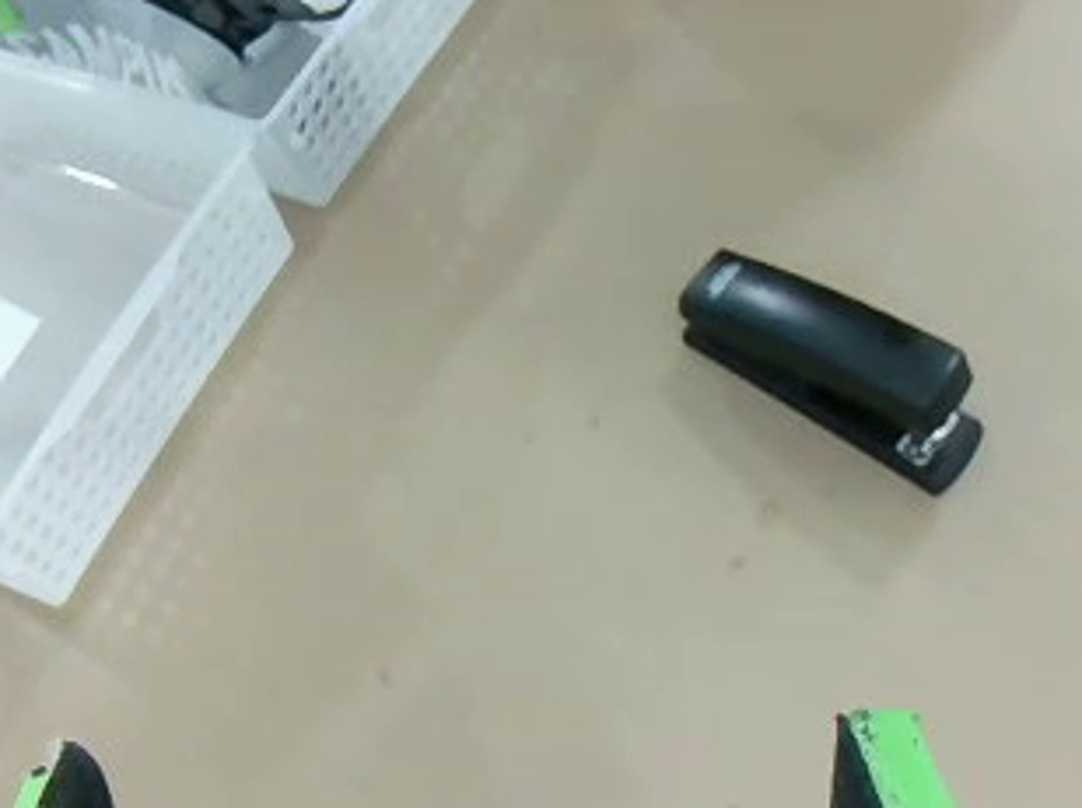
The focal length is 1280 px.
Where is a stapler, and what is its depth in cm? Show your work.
Pixel: (835, 372)
Opposite edges: (699, 270), (979, 443)
Apparent size = sqrt((979 - 699)^2 + (443 - 270)^2) = 329 px
Real size: about 11.9 cm
Depth = focal length * real size / apparent size = 1280 * 11.9 / 329 = 46.3 cm
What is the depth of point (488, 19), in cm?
59.6
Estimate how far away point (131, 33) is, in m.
0.55
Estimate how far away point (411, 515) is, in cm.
48.8
